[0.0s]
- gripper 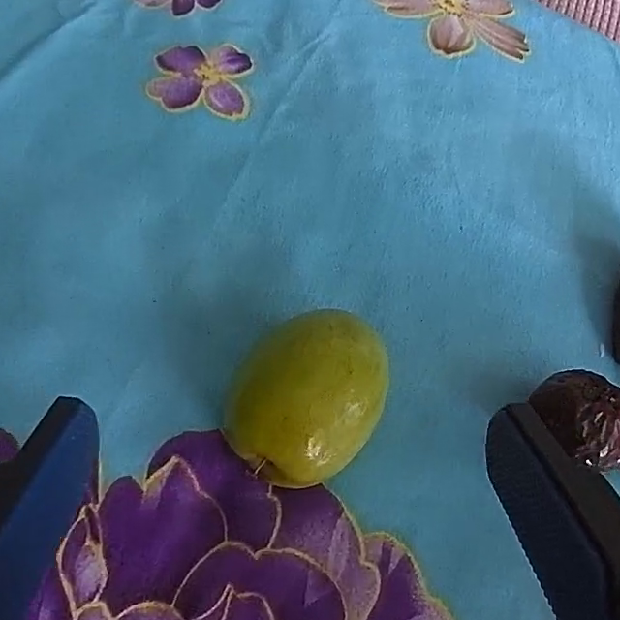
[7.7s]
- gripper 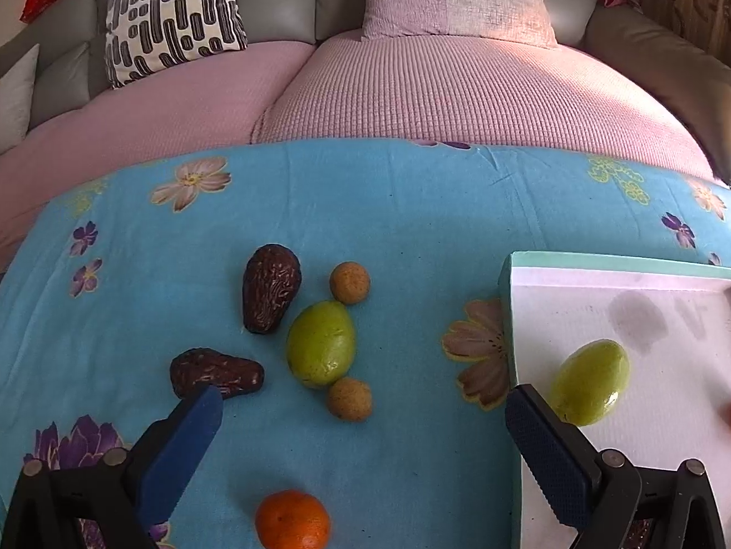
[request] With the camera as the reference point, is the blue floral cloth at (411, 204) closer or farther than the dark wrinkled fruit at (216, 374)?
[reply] farther
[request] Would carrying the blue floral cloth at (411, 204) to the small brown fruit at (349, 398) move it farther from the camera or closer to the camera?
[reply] closer
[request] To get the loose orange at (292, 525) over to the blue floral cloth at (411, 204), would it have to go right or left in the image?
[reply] right
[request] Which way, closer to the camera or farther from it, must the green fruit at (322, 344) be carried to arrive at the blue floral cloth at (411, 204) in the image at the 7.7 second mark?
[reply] farther
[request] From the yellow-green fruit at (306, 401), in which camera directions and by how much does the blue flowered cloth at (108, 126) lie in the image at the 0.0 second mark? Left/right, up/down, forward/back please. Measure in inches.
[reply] left 2.7 inches, up 3.1 inches, forward 2.5 inches
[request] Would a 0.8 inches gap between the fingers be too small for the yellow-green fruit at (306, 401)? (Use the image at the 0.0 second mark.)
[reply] yes
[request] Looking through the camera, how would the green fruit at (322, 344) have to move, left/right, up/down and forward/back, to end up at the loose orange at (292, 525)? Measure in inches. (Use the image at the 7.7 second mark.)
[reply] left 0.4 inches, down 3.0 inches, back 2.0 inches
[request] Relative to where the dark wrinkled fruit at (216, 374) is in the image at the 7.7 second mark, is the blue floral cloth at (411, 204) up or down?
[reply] up
